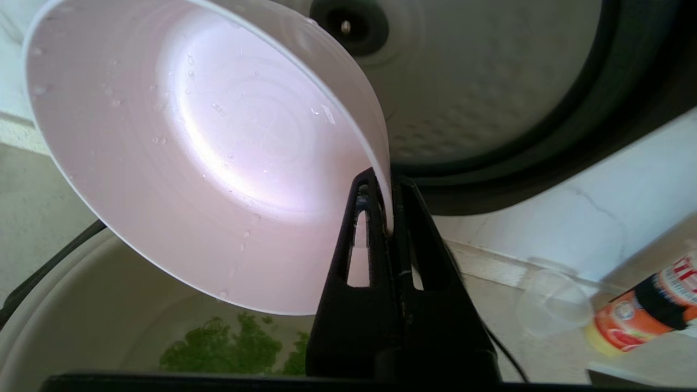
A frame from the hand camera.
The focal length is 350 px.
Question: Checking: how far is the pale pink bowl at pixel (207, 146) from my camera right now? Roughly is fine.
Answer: 172 mm

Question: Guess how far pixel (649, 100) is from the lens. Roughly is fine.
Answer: 142 mm

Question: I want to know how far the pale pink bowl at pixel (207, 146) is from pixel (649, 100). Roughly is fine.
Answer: 195 mm

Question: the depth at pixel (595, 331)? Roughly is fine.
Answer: 483 mm

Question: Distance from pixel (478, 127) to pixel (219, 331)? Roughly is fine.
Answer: 273 mm

